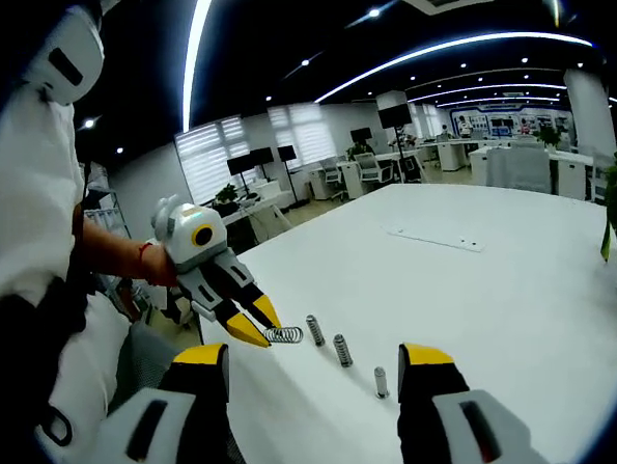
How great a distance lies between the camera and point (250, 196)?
2396mm

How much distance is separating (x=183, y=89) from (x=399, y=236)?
3.209m

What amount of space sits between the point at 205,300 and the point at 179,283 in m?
0.042

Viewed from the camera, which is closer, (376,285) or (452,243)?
(376,285)

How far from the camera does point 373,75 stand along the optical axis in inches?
159.30

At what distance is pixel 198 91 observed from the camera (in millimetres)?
3014

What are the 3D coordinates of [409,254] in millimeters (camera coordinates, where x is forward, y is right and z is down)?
(484, 241, 53)

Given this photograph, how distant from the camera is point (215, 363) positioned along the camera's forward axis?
0.355ft

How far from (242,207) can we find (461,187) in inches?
82.76

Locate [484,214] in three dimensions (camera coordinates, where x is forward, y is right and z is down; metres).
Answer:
(0.529, 0.560, -0.066)

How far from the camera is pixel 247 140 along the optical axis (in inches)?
180.38

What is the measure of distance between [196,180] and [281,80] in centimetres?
275.4

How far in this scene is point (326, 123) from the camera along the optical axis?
5.417 m

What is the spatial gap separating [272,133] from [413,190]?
15.062 feet

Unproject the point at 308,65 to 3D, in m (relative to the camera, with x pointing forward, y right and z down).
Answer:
(3.406, -0.025, -3.290)

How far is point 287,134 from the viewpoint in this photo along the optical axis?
499.3 centimetres

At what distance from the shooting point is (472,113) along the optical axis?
4.970 metres

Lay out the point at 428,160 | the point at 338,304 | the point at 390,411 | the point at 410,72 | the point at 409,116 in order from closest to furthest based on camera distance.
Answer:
the point at 390,411 → the point at 338,304 → the point at 409,116 → the point at 410,72 → the point at 428,160

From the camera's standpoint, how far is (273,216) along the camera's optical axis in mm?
3227

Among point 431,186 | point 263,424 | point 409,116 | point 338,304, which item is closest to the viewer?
point 263,424

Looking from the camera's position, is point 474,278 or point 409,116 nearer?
point 474,278

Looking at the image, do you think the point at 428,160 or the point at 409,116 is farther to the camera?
the point at 428,160

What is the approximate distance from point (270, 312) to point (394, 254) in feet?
1.242
